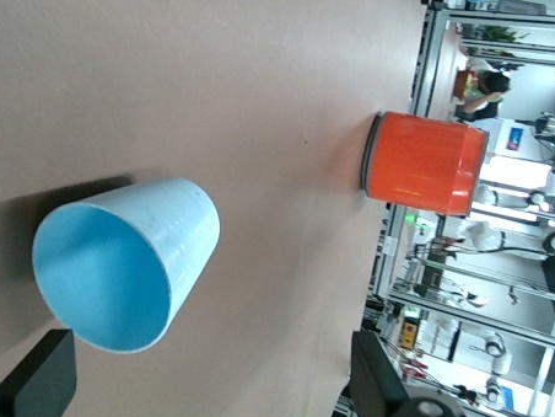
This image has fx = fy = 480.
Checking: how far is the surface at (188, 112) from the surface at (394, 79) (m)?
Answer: 0.850 meters
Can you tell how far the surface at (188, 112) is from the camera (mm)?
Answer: 327 millimeters
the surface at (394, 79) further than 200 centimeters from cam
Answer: no
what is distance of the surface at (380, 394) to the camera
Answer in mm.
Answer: 122 millimeters
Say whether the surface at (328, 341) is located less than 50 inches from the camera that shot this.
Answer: yes
